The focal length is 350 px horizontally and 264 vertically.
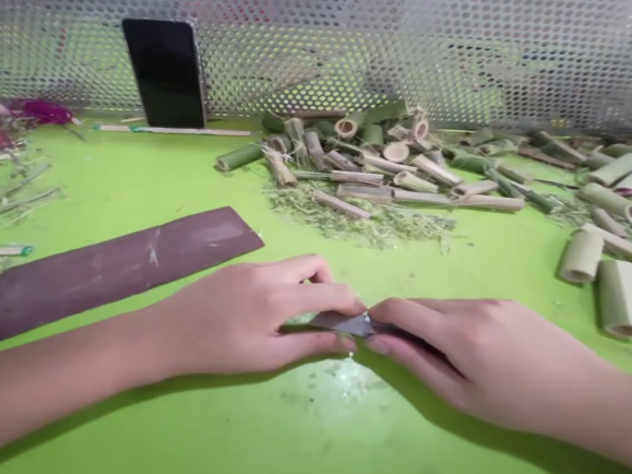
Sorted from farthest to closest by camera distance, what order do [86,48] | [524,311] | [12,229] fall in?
[86,48] > [12,229] > [524,311]

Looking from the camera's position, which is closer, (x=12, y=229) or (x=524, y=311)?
(x=524, y=311)

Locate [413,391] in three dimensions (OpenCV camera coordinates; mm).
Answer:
(58, 124, 239)

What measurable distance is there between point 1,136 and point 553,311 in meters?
0.61

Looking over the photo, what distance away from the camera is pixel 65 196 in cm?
32.9

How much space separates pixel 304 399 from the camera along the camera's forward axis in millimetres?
237

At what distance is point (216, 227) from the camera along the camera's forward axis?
325 mm

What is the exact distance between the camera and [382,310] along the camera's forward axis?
243 mm

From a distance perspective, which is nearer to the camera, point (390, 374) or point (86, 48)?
point (390, 374)

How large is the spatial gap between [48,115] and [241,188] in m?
0.30

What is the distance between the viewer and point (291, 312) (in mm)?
214

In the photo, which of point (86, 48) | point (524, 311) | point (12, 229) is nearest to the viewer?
point (524, 311)

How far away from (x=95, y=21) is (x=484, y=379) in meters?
0.81

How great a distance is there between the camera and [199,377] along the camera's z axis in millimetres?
235

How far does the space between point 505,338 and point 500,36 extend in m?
0.50

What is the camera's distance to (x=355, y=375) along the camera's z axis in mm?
252

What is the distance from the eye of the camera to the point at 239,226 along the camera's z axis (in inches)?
12.98

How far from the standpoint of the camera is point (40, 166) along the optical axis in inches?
13.96

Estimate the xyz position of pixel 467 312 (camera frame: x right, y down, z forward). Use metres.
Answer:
(0.089, 0.058, 0.227)

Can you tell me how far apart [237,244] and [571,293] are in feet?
0.97

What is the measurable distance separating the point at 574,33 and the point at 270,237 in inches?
20.77

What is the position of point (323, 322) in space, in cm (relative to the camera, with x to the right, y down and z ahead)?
(0.3, 7.6, 25.3)

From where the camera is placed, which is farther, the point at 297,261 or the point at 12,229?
the point at 12,229
